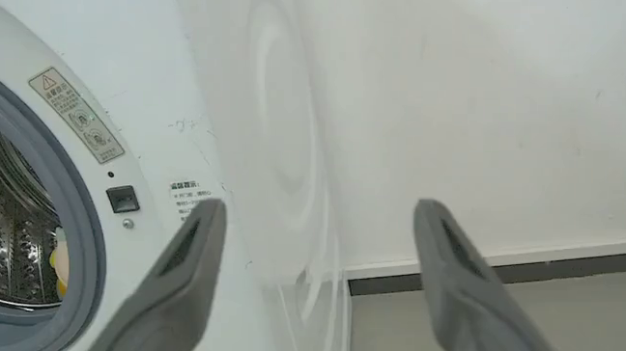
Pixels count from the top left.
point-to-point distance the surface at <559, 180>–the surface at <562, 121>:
105 mm
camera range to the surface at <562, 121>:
797 mm
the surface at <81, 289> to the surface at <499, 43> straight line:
690 mm
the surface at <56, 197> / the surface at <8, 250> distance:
462 mm
